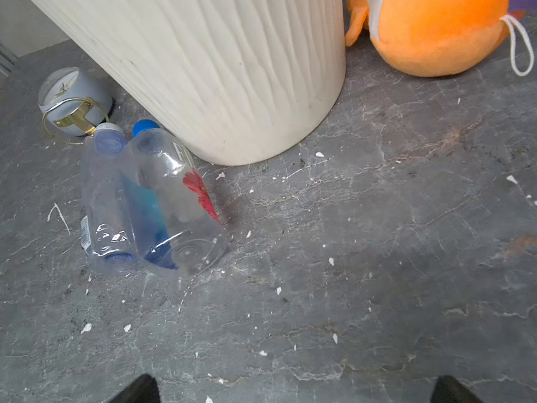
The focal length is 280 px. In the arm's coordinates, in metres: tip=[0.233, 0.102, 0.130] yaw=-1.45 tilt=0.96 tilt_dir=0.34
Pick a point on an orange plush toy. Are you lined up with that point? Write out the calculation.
Orange plush toy: pixel (438, 23)
Spot straight below the gripper: (343, 379)
Offset right in the picture ≈ 0.097 m
Offset up in the picture ≈ 0.216 m
Picture right, in the arm's axes = (cos(yaw), sin(yaw)) = (cos(-1.45), sin(-1.45)) = (0.121, -0.993)
Picture up, in the arm's axes = (-sin(yaw), cos(yaw)) = (0.993, 0.121)
Move = offset right × picture right + offset up × picture up = 0.097 × (0.121, -0.993) + 0.216 × (0.993, 0.121) = (0.226, -0.070) m
Goal = tip + move = (0.233, 0.102) + (0.226, -0.070) = (0.459, 0.032) m
Distance to move = √(0.226² + (-0.070)²) = 0.237 m
Lined up (within 0.02 m)? 0.237 ≥ 0.02, so no
